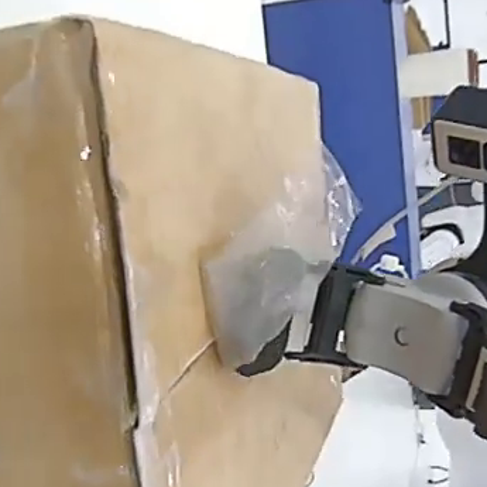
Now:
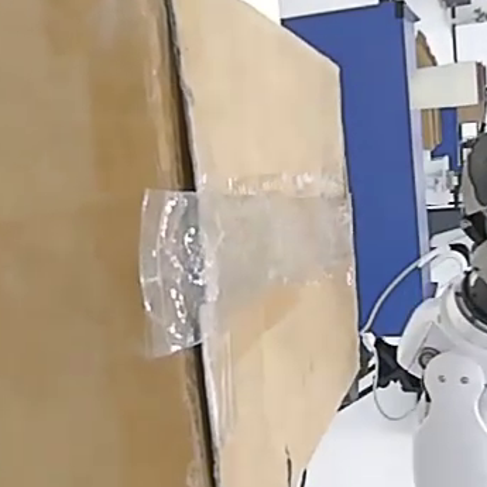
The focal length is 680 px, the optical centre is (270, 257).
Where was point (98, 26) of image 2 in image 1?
[16, 109]
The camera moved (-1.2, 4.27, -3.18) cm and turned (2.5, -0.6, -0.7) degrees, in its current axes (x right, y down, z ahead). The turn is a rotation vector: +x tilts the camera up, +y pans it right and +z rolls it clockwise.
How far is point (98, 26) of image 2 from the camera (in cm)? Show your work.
Match in image 1: (16, 109)
Lens distortion: small
Without the rotation = (16, 109) rotated by (-2.5, 0.6, 0.7) degrees = (28, 137)
Parallax in y = 137 - 26 = 111 px
Pixels from centre = 137 - 257 = -120 px
Depth = (focal length × move down - pixels from centre × move ahead) / parallax = (680 × 4.27 - (-120) × (-3.18)) / 111 = (2903.6 - 381.6) / 111 = 2522 / 111 = 22.7 cm
